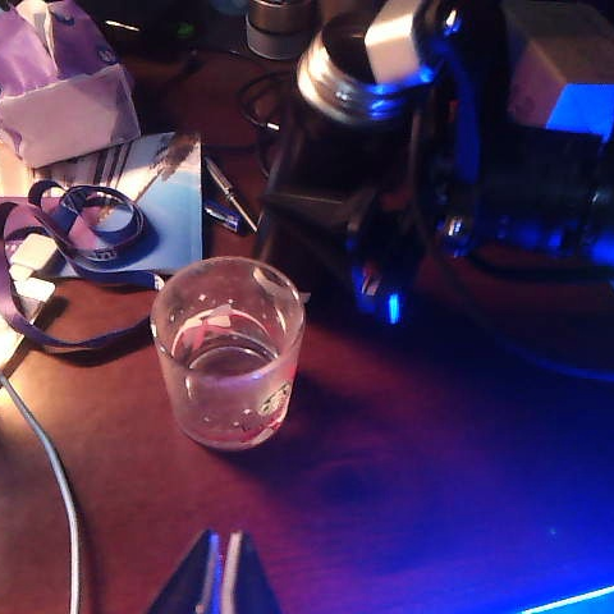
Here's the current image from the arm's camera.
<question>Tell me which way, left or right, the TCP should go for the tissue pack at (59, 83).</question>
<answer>left</answer>
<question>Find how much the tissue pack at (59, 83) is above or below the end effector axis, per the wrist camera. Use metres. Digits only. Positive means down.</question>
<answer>-0.017</answer>
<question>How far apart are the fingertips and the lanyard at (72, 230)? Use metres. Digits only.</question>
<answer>0.374</answer>
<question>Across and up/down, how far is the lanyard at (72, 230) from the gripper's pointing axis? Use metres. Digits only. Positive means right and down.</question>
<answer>(-0.147, 0.078)</answer>
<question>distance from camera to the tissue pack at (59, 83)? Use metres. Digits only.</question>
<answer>0.424</answer>
